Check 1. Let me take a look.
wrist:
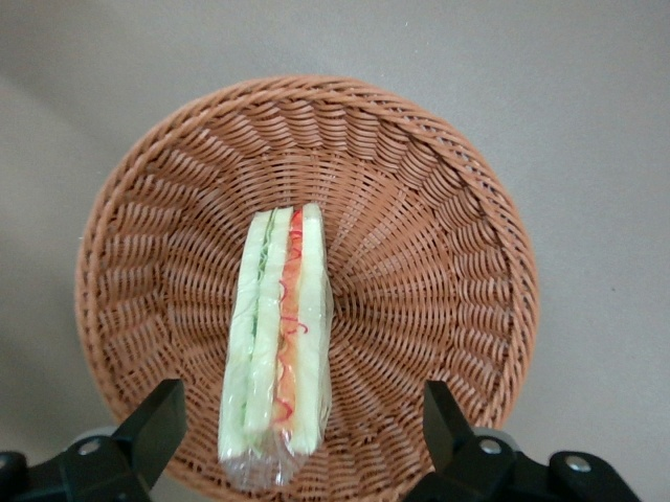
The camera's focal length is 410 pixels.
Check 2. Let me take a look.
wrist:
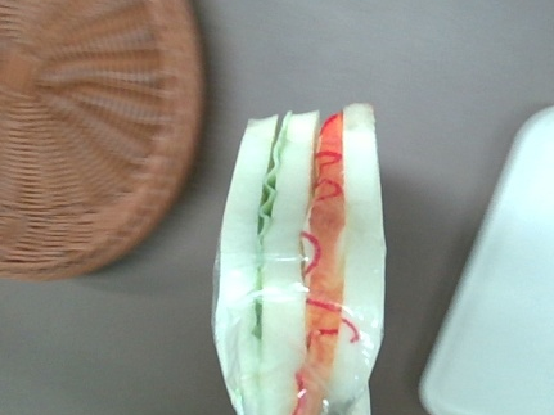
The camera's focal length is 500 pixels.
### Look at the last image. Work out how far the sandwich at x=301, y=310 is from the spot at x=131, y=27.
0.300 meters.

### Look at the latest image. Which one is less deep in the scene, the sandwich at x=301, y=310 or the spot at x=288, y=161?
The sandwich at x=301, y=310.

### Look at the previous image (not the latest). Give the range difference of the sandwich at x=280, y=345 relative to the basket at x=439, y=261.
-0.077 meters.

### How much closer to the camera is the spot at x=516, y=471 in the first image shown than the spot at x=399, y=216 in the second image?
0.272 meters.

